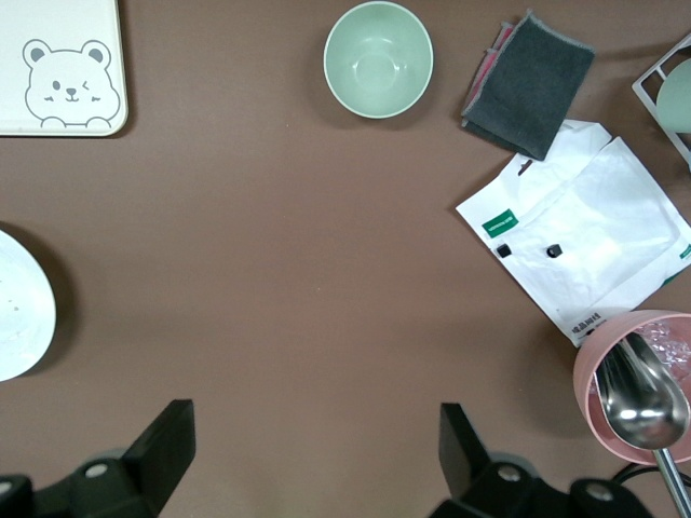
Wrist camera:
Planning a pinch grasp on the grey cloth at 533,80: how wide is it? [centimetres] Format: JSON -> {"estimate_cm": 10.4}
the depth at the spoon at 644,401? [centimetres] Format: JSON -> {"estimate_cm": 51.4}
